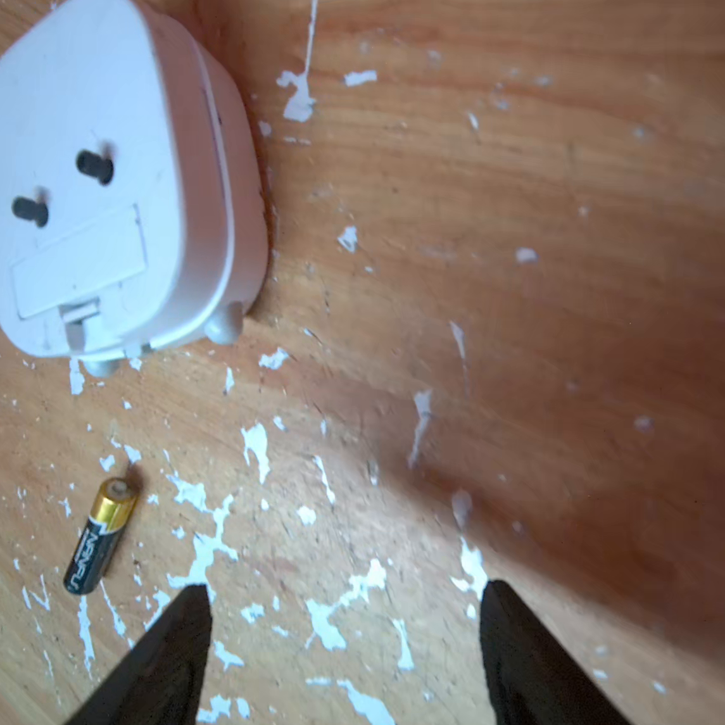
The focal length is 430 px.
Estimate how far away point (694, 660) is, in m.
0.103
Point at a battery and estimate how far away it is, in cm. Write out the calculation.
Location: (101, 539)
Edges: (78, 595), (125, 476)
Size in pixels = sqrt((125 - 78)**2 + (595 - 476)**2) = 128 px
Physical size ~ 5.3 cm
Depth = focal length * physical size / size in pixels = 430 * 5.3 / 128 = 17.8 cm
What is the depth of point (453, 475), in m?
0.124
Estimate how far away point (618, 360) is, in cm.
10.5
